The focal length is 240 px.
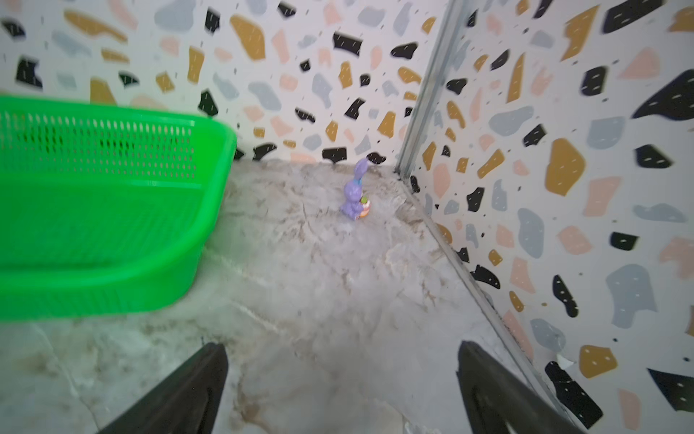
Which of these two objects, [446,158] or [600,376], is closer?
[600,376]

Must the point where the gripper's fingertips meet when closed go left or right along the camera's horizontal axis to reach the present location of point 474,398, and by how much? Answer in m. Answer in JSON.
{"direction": "right", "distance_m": 0.045}

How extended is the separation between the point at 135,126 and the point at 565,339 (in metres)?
0.586

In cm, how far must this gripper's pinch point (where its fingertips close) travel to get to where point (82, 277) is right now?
18.2

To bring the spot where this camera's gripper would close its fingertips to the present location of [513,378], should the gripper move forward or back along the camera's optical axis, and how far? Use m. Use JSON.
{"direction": "back", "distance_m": 0.022}

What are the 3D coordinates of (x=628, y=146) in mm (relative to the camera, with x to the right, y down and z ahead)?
(280, -63, 237)

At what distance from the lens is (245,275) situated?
0.283 m

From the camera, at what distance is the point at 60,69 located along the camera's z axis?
35.3 centimetres

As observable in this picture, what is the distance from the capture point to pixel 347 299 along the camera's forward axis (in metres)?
0.285

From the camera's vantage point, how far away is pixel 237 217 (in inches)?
13.59

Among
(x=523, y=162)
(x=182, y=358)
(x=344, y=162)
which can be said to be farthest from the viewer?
(x=344, y=162)

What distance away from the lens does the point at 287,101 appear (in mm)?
451

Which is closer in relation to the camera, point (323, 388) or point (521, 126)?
point (323, 388)

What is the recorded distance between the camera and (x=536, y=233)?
316mm

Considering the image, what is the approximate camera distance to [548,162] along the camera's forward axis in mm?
303

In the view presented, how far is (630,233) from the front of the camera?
0.775 feet

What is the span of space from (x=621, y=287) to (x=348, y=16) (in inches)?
18.92

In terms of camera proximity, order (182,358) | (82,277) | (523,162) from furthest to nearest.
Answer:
(523,162) → (182,358) → (82,277)

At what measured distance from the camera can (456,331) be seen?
0.281 meters

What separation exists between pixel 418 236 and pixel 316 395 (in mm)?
257

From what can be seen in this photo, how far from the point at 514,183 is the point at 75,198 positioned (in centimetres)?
58.2

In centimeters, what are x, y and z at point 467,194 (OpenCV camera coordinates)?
(21.7, -3.4, 42.1)

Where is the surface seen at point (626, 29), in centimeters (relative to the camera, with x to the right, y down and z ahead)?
(27.9, -17.0, 23.7)

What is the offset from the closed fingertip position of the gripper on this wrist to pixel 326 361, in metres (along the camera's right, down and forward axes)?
(-0.016, 0.079, 0.137)

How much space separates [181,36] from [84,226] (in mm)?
281

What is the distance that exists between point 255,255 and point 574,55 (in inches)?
17.11

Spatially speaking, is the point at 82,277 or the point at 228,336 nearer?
the point at 82,277
